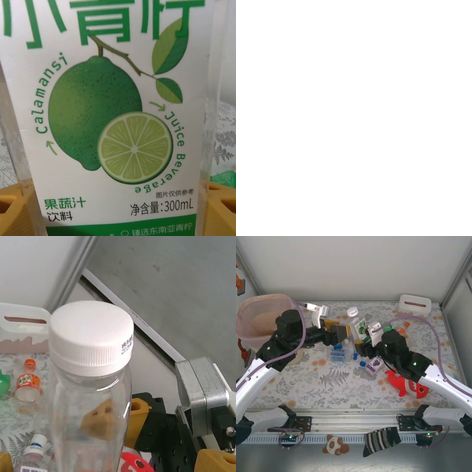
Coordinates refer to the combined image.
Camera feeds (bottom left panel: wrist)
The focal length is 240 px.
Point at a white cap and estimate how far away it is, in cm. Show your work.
Position in the image: (90, 334)
Endpoints: (49, 338), (132, 338)
Apparent span = 132 - 49 = 83 px
True span: about 3.7 cm
Distance = focal length * true span / apparent span = 240 * 3.7 / 83 = 10.7 cm
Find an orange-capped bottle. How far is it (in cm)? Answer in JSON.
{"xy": [28, 383], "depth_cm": 56.3}
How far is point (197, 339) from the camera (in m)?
0.733
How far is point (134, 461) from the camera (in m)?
0.526
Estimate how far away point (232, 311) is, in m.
0.663
